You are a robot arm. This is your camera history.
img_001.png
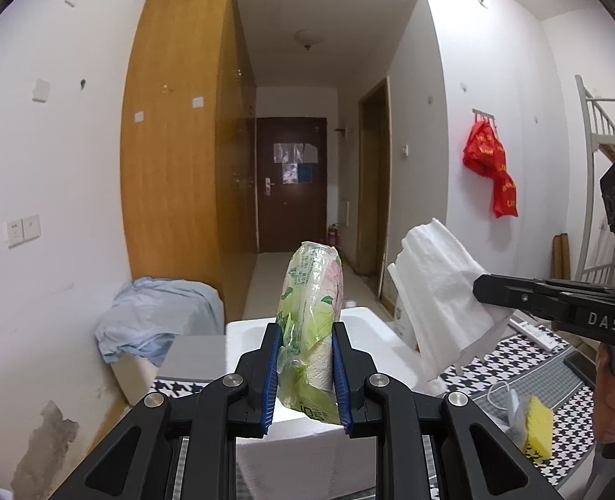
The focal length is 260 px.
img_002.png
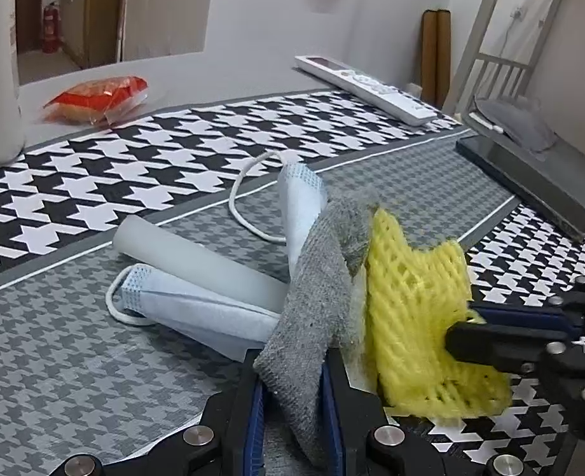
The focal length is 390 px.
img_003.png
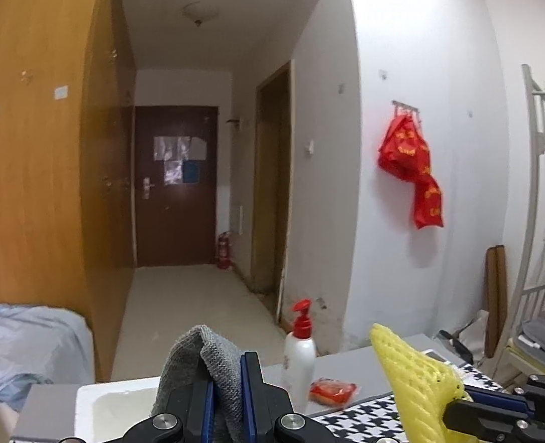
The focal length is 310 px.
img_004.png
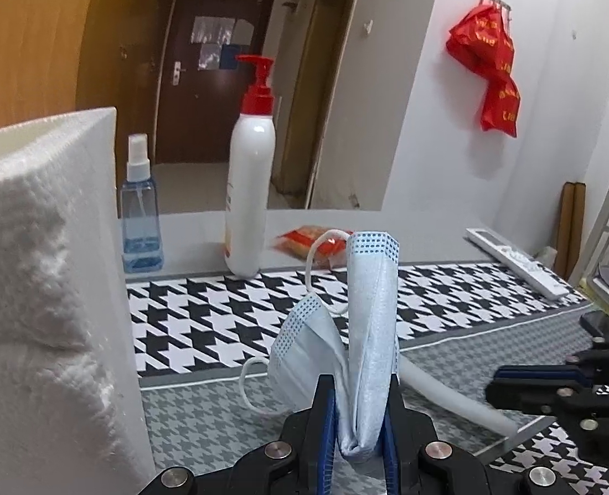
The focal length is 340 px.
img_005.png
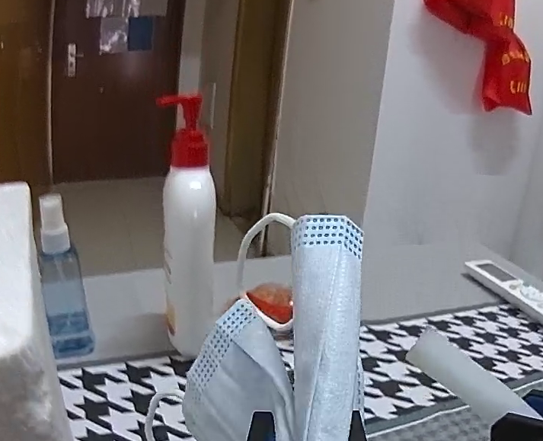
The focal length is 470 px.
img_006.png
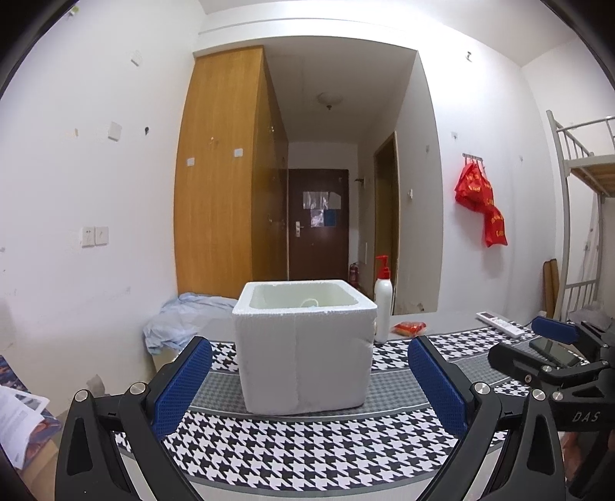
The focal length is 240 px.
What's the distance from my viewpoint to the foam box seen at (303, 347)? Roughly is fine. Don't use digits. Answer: one foot
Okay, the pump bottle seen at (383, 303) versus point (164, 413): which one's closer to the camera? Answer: point (164, 413)
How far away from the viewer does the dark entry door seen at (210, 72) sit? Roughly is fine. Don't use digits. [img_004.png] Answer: eleven feet
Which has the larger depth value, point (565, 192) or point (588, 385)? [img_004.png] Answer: point (565, 192)
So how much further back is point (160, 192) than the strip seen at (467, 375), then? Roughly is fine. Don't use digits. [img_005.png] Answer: eleven feet
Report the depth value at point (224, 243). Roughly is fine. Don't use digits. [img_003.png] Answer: thirteen feet
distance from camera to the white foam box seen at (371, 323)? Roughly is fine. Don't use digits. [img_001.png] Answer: one foot
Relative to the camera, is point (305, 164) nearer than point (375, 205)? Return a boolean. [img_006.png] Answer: false
